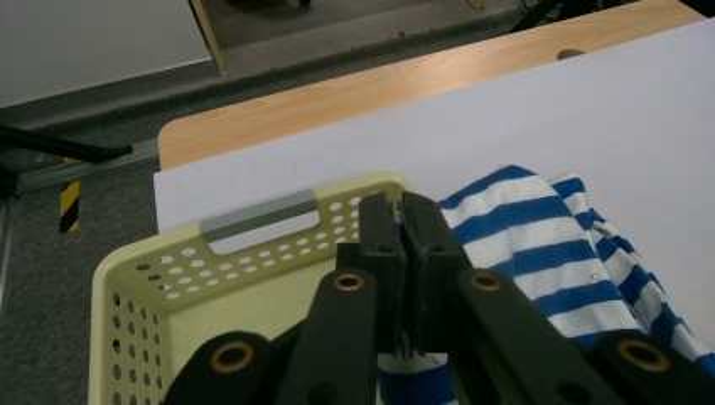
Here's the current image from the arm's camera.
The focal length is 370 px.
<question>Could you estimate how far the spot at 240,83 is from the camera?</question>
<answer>53.9 inches or so.</answer>
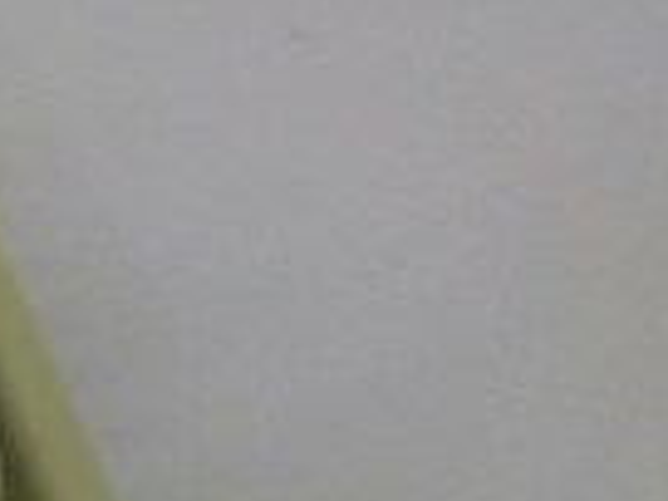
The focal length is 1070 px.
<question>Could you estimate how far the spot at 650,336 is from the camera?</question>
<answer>9.8 inches or so.</answer>
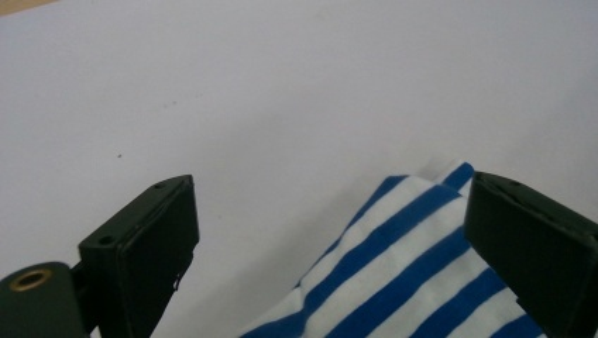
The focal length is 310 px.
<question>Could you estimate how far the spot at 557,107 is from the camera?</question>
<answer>8.3 inches or so.</answer>
